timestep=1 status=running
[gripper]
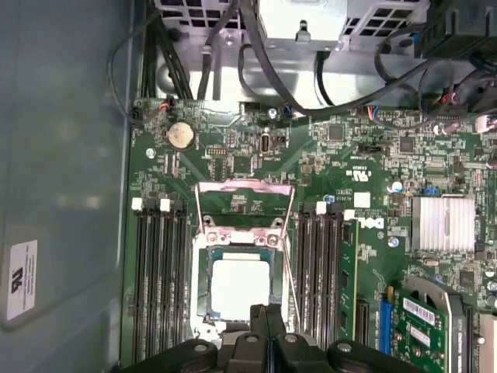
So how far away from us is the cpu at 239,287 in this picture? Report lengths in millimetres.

About 232 mm from the camera.

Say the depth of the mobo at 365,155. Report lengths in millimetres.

Roughly 248 mm from the viewpoint.

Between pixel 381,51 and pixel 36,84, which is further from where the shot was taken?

Pixel 381,51, I'd say.

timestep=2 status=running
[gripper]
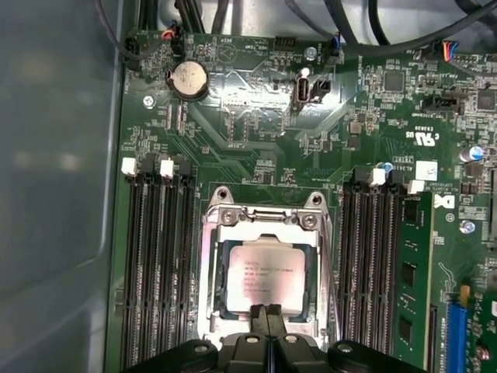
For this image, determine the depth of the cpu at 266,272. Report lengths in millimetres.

174 mm from the camera.

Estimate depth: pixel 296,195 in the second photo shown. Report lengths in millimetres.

Somewhere near 183 mm.

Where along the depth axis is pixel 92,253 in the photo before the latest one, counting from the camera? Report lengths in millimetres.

The camera is 193 mm from pixel 92,253 in the photo before the latest one.

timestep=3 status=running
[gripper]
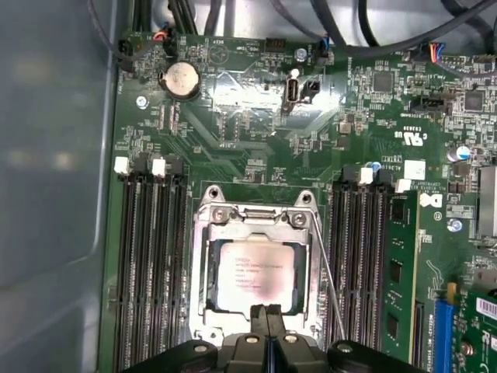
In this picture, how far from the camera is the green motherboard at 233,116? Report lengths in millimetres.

It's 189 mm away.

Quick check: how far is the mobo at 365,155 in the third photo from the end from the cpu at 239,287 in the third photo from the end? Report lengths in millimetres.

It comes to 144 mm.

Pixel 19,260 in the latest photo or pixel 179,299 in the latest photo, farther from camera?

My answer is pixel 179,299 in the latest photo.

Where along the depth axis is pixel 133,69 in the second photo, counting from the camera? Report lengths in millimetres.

Approximately 182 mm.

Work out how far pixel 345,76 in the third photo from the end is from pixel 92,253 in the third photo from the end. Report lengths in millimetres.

It's about 239 mm.

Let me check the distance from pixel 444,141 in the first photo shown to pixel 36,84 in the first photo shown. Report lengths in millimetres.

They're about 279 mm apart.

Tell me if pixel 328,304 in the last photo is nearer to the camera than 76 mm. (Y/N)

N

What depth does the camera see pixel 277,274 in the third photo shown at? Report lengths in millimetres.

About 179 mm from the camera.

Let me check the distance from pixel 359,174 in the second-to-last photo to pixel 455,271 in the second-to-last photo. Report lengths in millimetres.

I'd say 89 mm.

